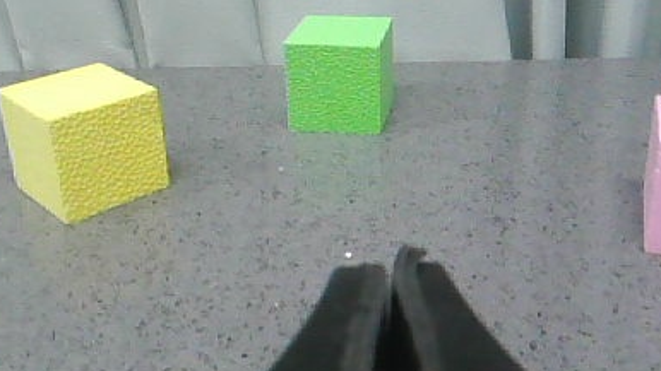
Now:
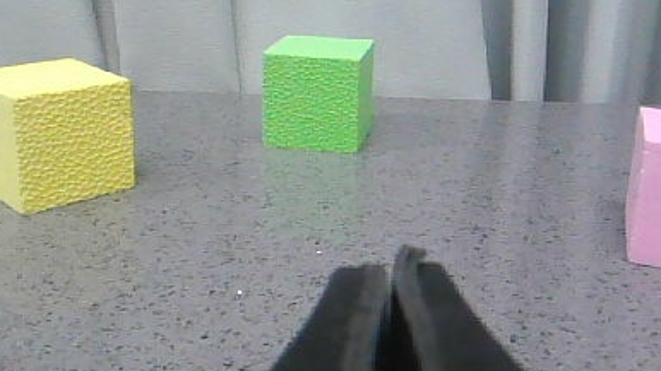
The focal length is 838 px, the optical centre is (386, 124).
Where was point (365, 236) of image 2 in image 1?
[390, 234]
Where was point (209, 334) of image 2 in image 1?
[249, 352]
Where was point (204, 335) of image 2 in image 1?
[244, 354]
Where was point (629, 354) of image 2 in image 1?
[642, 358]
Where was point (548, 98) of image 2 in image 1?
[569, 54]
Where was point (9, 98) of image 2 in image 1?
[45, 120]
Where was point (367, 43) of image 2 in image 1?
[385, 22]
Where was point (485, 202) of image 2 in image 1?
[506, 188]
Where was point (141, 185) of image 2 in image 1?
[175, 184]
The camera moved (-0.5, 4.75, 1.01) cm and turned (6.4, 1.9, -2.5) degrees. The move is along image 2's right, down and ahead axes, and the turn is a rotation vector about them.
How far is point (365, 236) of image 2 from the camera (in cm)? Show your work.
Match in image 1: (390, 234)
Lens distortion: small
Without the rotation = (390, 234) rotated by (-6.4, -1.9, 2.5) degrees = (355, 331)
Parallax in y = 331 − 236 = 95 px
Pixels from centre = 331 − 124 = 207 px
Depth = (focal length × move down − pixels from centre × move ahead) / parallax = (838 × 4.75 − 207 × 1.01) / 95 = (3980.5 − 209.07) / 95 = 3771.43 / 95 = 39.7 cm
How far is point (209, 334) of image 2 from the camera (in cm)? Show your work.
Match in image 1: (249, 352)
Lens distortion: small
Without the rotation = (249, 352) rotated by (-6.4, -1.9, 2.5) degrees = (202, 451)
Parallax in y = 451 − 334 = 117 px
Pixels from centre = 451 − 124 = 327 px
Depth = (focal length × move down − pixels from centre × move ahead) / parallax = (838 × 4.75 − 327 × 1.01) / 117 = (3980.5 − 330.27) / 117 = 3650.23 / 117 = 31.2 cm
